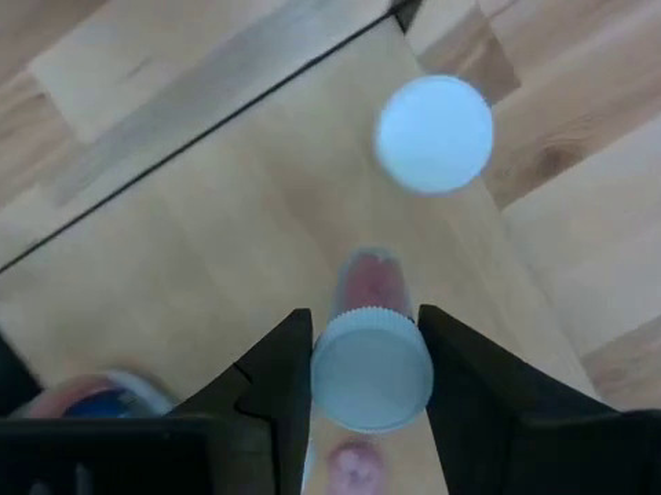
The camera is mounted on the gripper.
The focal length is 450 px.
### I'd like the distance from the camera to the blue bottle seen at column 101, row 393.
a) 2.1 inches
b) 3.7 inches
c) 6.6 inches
c) 6.6 inches

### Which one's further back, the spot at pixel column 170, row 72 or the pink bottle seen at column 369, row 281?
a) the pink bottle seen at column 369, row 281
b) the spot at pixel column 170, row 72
b) the spot at pixel column 170, row 72

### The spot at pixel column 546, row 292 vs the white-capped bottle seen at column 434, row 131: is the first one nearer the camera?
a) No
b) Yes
a) No

